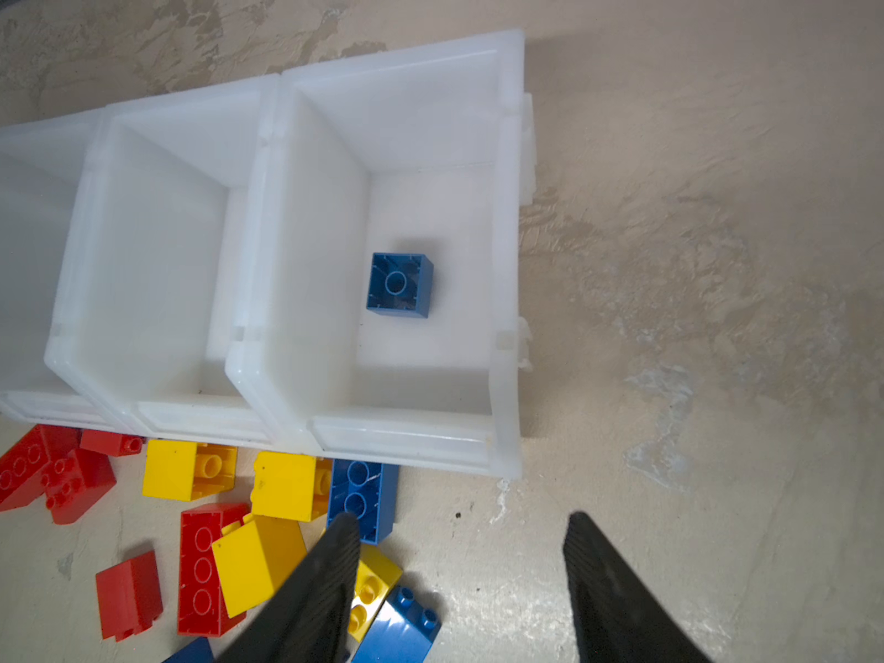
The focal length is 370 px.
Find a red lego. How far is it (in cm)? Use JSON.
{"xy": [127, 583], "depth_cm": 24.7}
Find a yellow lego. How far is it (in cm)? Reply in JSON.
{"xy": [190, 471], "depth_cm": 22.7}
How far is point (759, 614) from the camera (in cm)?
17.2
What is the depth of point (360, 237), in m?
0.242
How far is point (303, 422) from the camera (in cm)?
19.2
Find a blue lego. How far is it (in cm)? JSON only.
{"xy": [400, 274], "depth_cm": 21.8}
